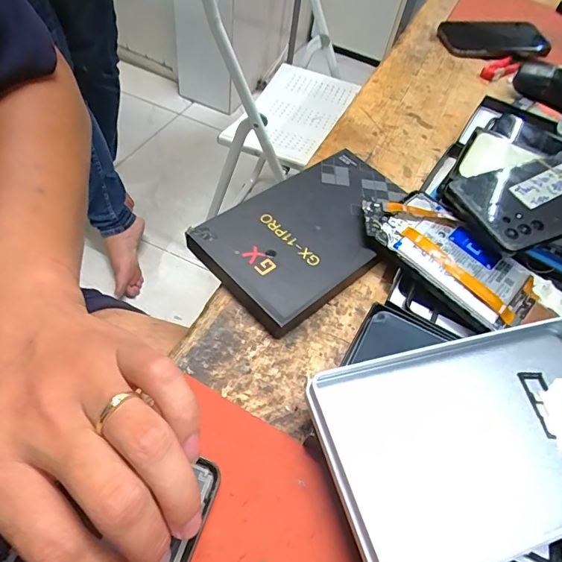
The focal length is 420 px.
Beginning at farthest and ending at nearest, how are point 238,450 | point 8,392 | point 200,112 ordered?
point 200,112, point 238,450, point 8,392

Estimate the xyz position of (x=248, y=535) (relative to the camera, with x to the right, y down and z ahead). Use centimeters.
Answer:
(-1.5, 12.0, 19.8)

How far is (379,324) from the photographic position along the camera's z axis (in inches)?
10.53

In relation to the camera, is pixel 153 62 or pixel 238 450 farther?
pixel 153 62

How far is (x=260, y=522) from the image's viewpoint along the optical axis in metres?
0.20

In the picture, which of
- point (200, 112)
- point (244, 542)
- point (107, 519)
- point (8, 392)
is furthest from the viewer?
point (200, 112)

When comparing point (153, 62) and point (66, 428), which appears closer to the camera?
point (66, 428)

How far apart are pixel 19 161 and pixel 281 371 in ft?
0.70

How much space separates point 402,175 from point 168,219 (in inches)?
38.87

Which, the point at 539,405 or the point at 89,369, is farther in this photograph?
the point at 539,405

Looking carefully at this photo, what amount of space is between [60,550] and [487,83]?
0.56 metres

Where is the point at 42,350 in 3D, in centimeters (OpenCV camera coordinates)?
(-10.5, 3.1, 18.5)

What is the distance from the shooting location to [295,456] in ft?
0.72

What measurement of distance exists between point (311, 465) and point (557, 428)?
0.14 metres

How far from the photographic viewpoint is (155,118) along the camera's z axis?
1.52 m

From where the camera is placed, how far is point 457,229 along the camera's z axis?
307mm

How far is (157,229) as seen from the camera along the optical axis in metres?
1.24

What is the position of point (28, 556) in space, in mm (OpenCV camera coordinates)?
(-92, 101, 154)

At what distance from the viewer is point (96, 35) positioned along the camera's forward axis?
2.874 feet

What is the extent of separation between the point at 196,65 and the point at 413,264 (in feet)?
4.66

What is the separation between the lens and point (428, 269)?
29.0cm

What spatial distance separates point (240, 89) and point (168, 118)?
3.003ft

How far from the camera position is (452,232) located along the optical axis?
306 millimetres
